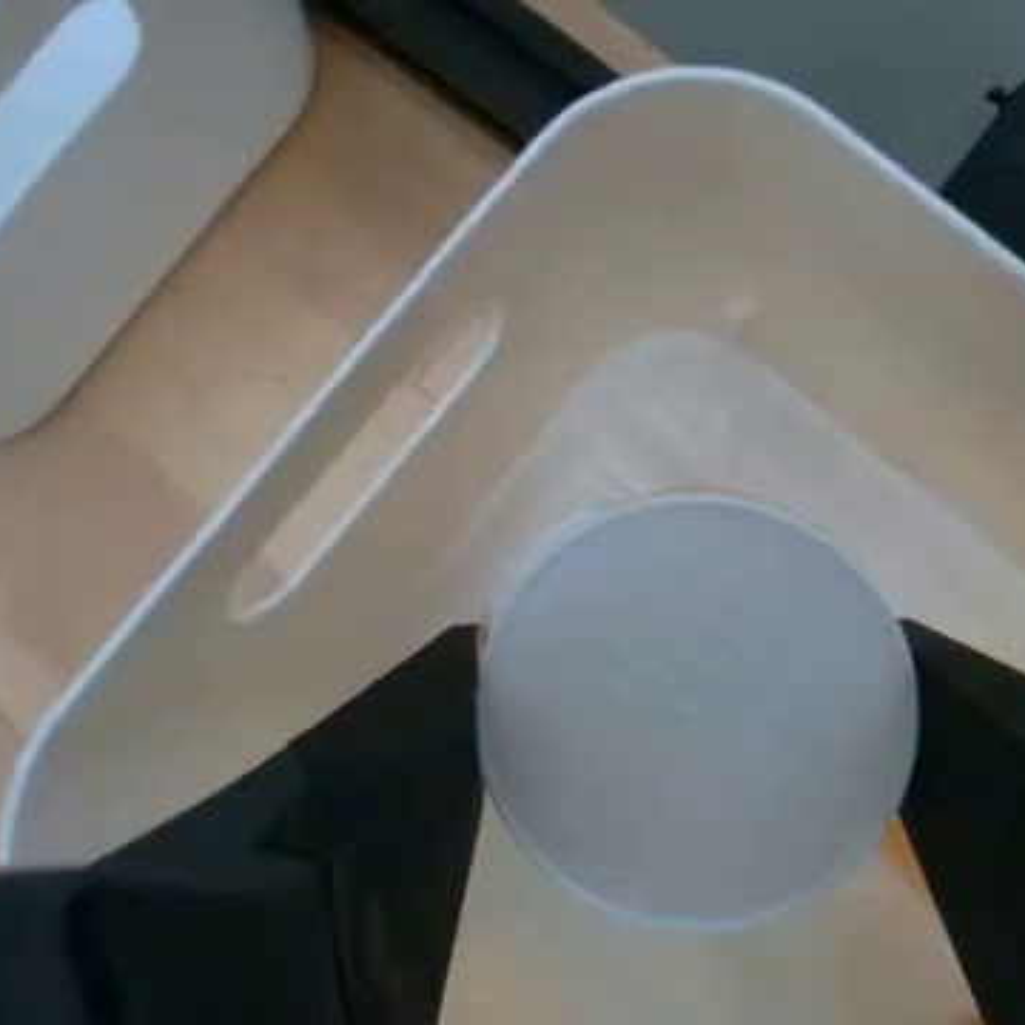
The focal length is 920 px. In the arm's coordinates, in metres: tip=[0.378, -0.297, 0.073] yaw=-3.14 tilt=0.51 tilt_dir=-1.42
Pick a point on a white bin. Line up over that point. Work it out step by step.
White bin: at (773, 337)
Spot straight below the gripper: (686, 666)
Error right in the image ≈ 0.019 m
Error up in the image ≈ 0.063 m
Image right, in the arm's axes = (cos(yaw), sin(yaw)) = (cos(-3.14), sin(-3.14)) = (-1.000, -0.002)
Image up, in the arm's axes = (-sin(yaw), cos(yaw)) = (0.002, -1.000)
Move = error right × image right + error up × image up = 0.019 × (-1.000, -0.002) + 0.063 × (0.002, -1.000) = (-0.019, -0.063) m
New position = tip + move = (0.378, -0.297) + (-0.019, -0.063) = (0.359, -0.360) m
Distance to move = √((-0.019)² + (-0.063)²) = 0.066 m
Lined up already (within 0.02 m)? 0.066 ≥ 0.02, so no
